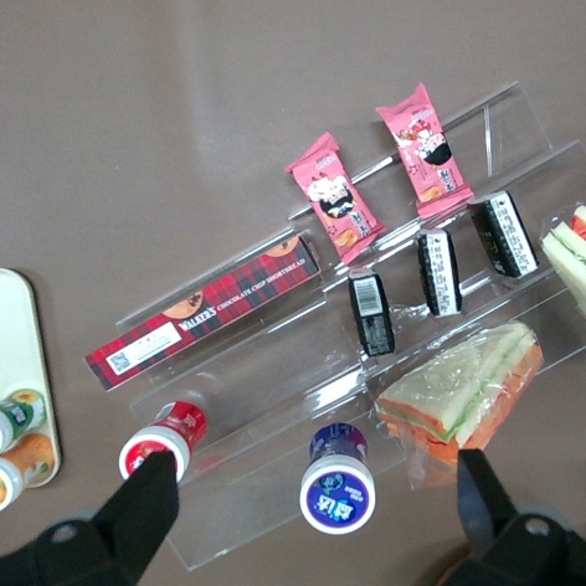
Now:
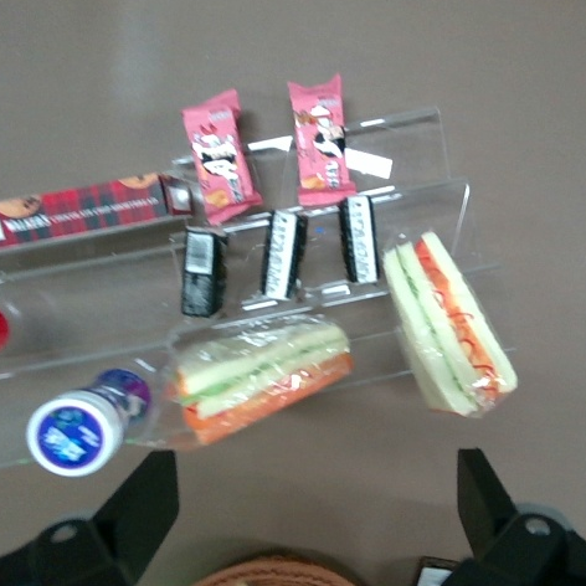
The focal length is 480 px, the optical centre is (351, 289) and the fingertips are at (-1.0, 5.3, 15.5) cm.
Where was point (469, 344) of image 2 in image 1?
out of view
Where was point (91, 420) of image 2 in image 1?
[350, 479]
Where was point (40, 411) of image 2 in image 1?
[305, 484]
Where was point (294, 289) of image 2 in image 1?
[461, 301]
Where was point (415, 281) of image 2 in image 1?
out of view
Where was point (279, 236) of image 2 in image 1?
[436, 256]
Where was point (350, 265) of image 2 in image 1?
[509, 261]
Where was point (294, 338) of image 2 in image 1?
[495, 346]
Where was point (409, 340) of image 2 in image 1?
out of view
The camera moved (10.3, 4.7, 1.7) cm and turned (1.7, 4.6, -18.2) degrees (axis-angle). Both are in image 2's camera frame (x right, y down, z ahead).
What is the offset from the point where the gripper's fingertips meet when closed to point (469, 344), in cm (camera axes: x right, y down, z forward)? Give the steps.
Same point in image 1: out of view, so can't triangulate
Depth ≈ 32.7 cm
Right of the camera = (x - centre x) · depth / focal length = (469 - 351) · 32.7 / 480 = 8.0 cm
Down from the camera = (y - centre y) · depth / focal length = (344 - 289) · 32.7 / 480 = 3.7 cm
Offset = (right, down, depth) - fingertips = (8.0, 3.7, 32.7) - (-1.0, 5.3, 15.5) = (9.0, -1.6, 17.2) cm
Between the fingers? no
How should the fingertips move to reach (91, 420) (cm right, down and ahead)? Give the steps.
Same point in image 1: (350, 479)
Lens distortion: small
Without the rotation = (350, 479) rotated by (-1.7, -4.6, 18.2) degrees = (249, 481)
Disparity in x = 249 - 91 = 158 px
Pixels from centre = 249 - 351 = -102 px
Depth = (focal length · move right - pixels from centre · move ahead) / disparity = (480 · 10.3 - (-102) · 1.7) / 158 = (4944 - (-173.4)) / 158 = 5117.4 / 158 = 32.4 cm
Right of the camera ≈ -17.8 cm
Down from the camera ≈ 8.9 cm
Offset = (right, down, depth) - fingertips = (-17.8, 8.9, 32.4) - (-1.0, 5.3, 15.5) = (-16.8, 3.6, 16.9) cm
Between the fingers? no
